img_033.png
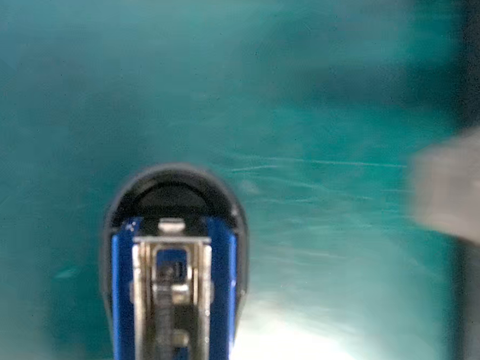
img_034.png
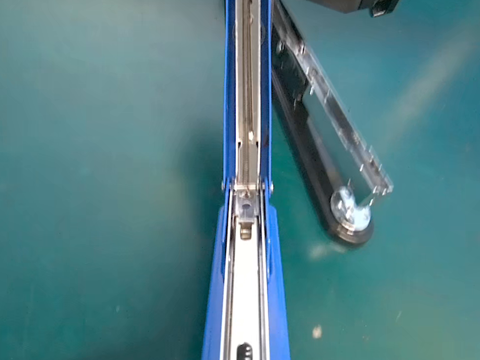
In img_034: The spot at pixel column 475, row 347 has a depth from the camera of 0.187 m.
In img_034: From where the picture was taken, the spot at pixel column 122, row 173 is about 0.185 m away.
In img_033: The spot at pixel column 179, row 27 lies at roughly 0.114 m from the camera.
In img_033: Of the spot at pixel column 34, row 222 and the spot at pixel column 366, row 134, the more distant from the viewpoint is the spot at pixel column 366, row 134.
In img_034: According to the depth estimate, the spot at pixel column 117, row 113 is 0.208 m from the camera.
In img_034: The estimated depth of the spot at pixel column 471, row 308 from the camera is 0.202 m.
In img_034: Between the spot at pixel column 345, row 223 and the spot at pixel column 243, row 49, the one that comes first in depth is the spot at pixel column 243, row 49.
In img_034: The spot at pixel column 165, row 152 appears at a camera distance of 0.201 m.
